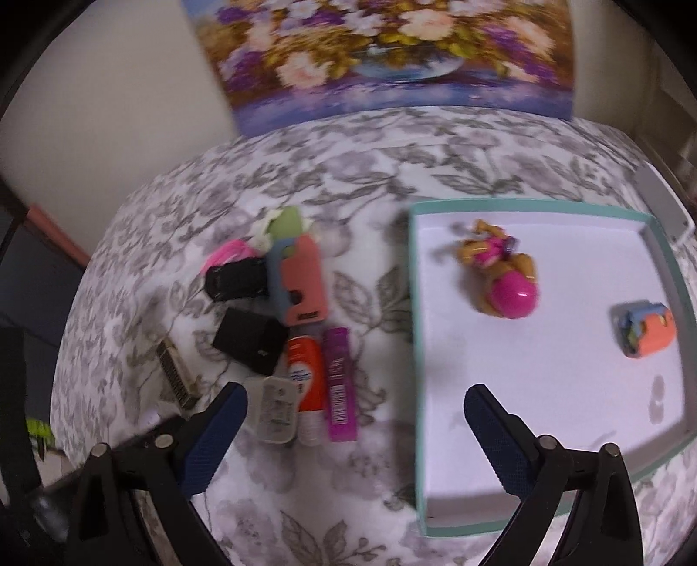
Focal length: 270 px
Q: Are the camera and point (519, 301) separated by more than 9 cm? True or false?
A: True.
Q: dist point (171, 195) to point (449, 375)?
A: I'd say 54.5 cm.
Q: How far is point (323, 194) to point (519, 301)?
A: Roughly 22.2 cm in a straight line.
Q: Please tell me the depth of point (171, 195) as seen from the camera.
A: Close to 39.9 cm.
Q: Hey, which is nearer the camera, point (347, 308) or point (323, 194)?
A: Point (347, 308) is closest.
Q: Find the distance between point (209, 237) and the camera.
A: About 28.6 cm.
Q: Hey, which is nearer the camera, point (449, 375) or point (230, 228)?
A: Point (449, 375) is closest.
